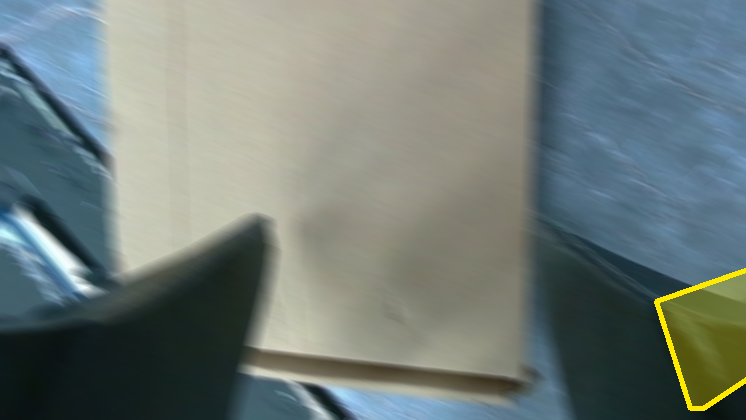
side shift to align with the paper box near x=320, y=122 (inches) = left: 1.1
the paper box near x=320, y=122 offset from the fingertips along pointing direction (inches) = 1.3
